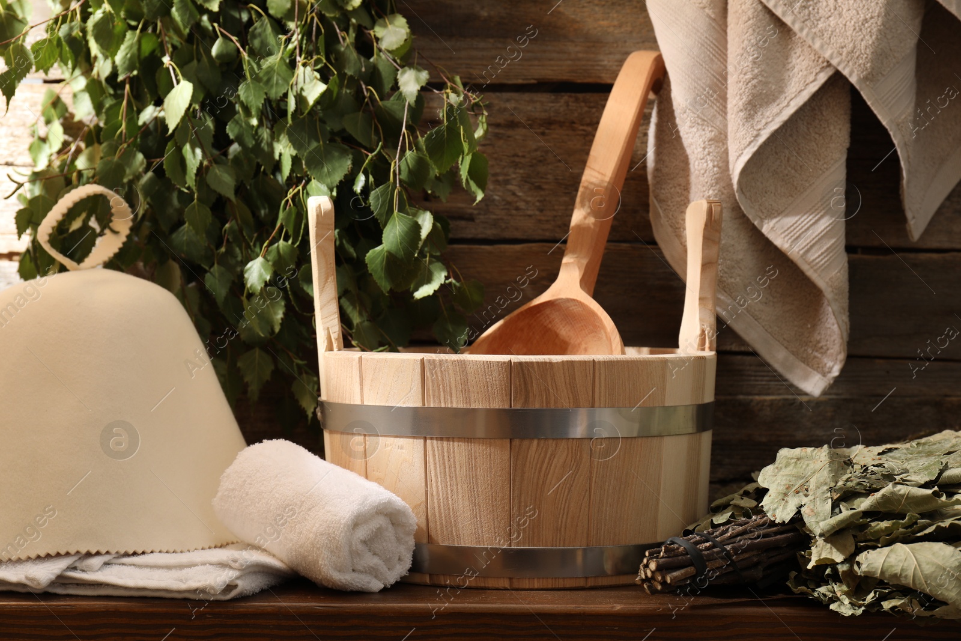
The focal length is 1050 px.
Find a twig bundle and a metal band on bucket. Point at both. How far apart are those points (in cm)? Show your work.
Twig bundle: at (725, 560), depth ≈ 63.1 cm
Metal band on bucket: at (516, 421), depth ≈ 63.0 cm
Difference across the image ≈ 15.1 cm
Depth difference = 63.1 - 63.0 = 0.1 cm
Straight-line distance = √(difference across the image² + depth difference²) = √(15.1² + 0.1²) = 15.1 cm
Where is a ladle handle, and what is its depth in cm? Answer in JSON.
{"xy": [609, 163], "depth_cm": 80.3}
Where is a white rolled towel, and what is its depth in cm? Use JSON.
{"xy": [317, 516], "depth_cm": 62.5}
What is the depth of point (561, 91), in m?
0.894
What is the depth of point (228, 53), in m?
0.784
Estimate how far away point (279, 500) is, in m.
0.649
